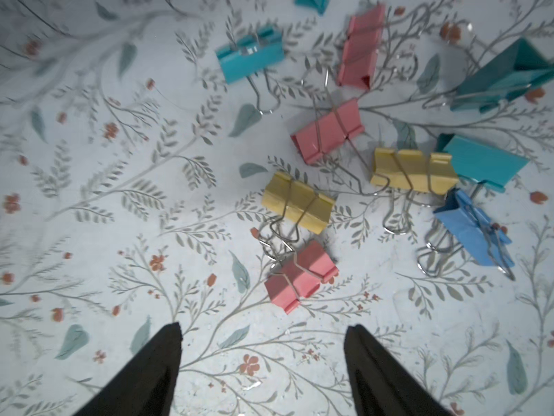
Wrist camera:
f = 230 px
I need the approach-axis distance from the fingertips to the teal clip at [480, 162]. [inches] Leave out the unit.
3.9
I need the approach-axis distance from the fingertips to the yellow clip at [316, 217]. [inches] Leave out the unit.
3.3
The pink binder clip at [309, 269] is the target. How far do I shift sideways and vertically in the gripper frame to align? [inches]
1.2 to the right, 1.1 down
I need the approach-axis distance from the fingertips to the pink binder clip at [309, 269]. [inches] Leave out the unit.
2.7
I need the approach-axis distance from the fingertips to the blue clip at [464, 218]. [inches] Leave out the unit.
2.9
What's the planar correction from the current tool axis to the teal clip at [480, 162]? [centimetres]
15.1 to the right, 3.8 up
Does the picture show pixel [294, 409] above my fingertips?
no
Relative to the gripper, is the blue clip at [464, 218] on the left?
no
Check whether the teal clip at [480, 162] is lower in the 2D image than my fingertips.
no
